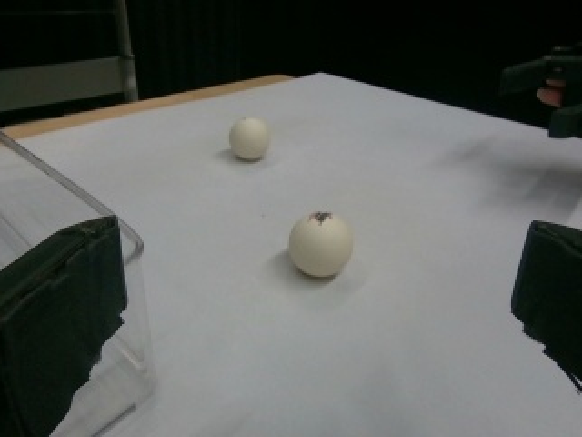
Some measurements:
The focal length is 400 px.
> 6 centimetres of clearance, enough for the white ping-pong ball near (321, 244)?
Yes
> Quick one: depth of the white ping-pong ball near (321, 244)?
23.1 centimetres
